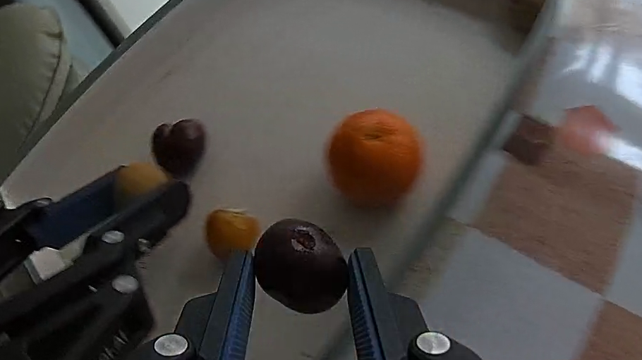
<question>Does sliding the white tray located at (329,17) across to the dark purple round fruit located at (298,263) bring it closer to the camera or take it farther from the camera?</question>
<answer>closer</answer>
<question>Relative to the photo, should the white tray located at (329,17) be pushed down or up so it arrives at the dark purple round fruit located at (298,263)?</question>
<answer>down</answer>
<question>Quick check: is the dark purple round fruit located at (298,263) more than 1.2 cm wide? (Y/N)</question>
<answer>Y</answer>
